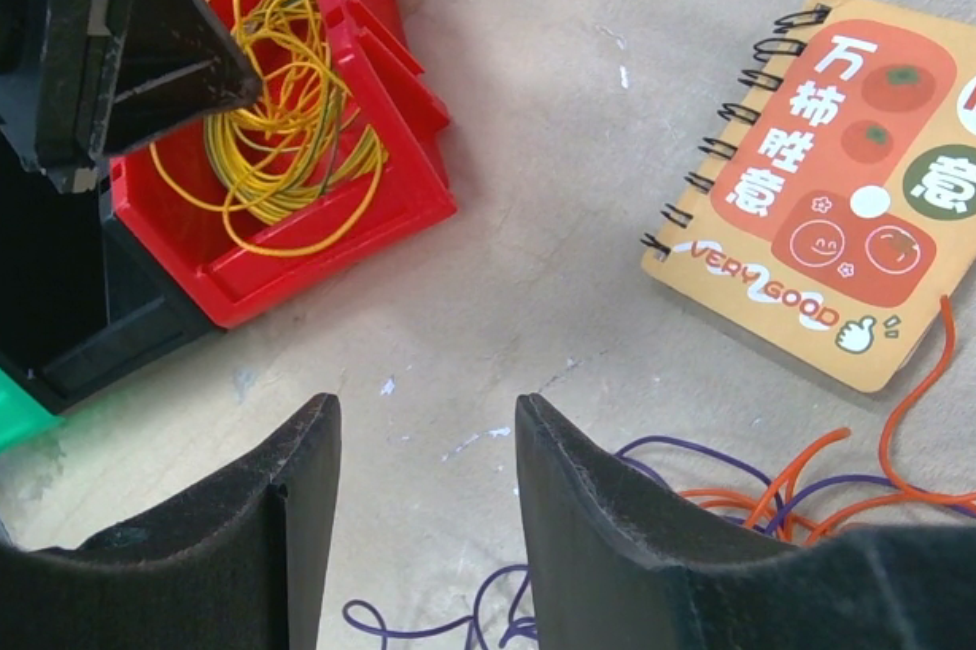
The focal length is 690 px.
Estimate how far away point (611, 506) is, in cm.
8.5
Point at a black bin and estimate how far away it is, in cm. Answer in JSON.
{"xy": [72, 309], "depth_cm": 37.2}
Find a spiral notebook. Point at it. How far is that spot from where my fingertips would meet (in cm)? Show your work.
Where the fingertips would meet: at (426, 407), depth: about 15.0 cm
Spiral notebook: at (900, 123), depth: about 19.7 cm
Forward = object depth - fingertip depth = 19.7 - 15.0 = 4.7 cm
Right of the fingertips: about 13.6 cm
Down from the fingertips: about -7.7 cm
Distance = sqrt(forward^2 + right^2 + down^2) = sqrt(4.7^2 + 13.6^2 + (-7.7)^2) = 16.3 cm
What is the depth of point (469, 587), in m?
0.25
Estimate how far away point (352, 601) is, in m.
0.28
